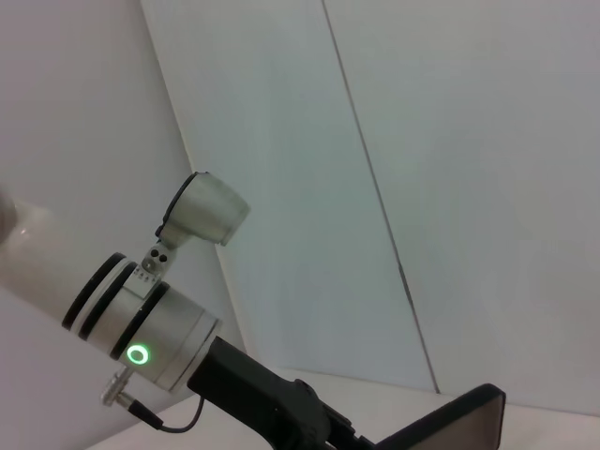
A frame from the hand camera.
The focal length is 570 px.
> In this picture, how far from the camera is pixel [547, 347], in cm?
Pixel [547, 347] sits about 57.1 cm away.
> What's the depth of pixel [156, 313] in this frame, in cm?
40.8 cm from the camera.
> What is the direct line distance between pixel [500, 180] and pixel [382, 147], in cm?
It comes to 15.4 cm.
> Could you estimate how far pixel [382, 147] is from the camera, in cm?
Pixel [382, 147] sits about 66.9 cm away.
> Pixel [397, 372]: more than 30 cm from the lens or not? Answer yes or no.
yes
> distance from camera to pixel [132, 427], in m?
Its depth is about 0.906 m.
